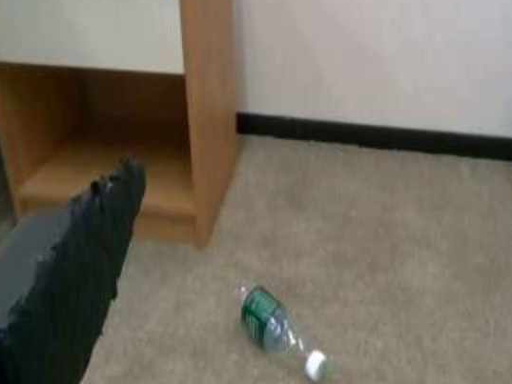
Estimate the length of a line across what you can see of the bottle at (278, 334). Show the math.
Actual size ≈ 6.0 cm
Opposite edges: (261, 349), (292, 323)
Apparent size = sqrt((292 - 261)^2 + (349 - 323)^2) = 40 px
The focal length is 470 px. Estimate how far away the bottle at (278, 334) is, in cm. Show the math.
Distance from the camera = focal length * actual size / apparent size = 470 * 6.0 / 40 = 70.5 cm
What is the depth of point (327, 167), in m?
1.136
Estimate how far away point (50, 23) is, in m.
0.756
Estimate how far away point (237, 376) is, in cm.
71.2
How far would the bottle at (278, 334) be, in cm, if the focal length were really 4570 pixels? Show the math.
Distance from the camera = focal length * actual size / apparent size = 4570 * 6.0 / 40 = 685.5 cm
